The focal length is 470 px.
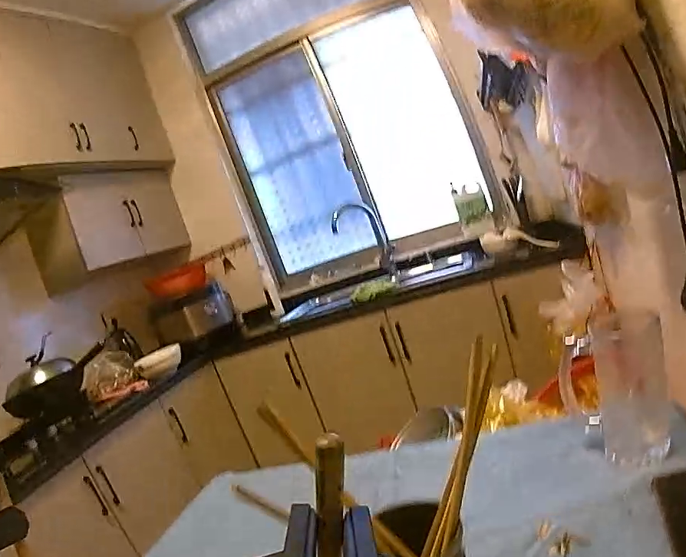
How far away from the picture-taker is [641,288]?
2.891ft

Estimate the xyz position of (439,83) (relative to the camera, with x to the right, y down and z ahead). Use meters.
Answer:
(0.441, -0.928, 2.043)

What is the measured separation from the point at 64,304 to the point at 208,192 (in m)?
0.897

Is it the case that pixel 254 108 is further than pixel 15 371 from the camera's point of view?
Yes

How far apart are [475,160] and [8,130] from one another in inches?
74.48

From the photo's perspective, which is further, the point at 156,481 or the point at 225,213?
the point at 225,213

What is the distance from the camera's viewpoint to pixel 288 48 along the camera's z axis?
2191mm

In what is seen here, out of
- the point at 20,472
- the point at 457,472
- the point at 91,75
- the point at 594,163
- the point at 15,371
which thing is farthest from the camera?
the point at 91,75

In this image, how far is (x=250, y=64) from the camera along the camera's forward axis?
2244 mm

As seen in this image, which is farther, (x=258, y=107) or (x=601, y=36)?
(x=258, y=107)

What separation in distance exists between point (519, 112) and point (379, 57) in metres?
0.791

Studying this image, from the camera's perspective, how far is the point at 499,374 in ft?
4.940

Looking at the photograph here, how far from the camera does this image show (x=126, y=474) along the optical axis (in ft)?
3.966

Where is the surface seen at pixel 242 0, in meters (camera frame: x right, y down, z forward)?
(-0.512, -1.577, 2.246)

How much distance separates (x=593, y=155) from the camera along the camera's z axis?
62.6 centimetres

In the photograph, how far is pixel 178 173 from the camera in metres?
2.327

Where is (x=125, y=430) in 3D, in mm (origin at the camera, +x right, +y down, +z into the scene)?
(-664, 435, 1273)

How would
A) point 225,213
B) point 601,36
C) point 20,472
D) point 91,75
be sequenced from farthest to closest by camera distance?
point 225,213 → point 91,75 → point 20,472 → point 601,36

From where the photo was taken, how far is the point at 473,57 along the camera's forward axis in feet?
6.284

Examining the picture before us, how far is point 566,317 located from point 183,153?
6.387ft

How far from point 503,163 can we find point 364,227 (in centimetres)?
72.4

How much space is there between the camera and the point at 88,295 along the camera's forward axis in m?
1.957

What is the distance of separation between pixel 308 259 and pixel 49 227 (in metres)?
1.242
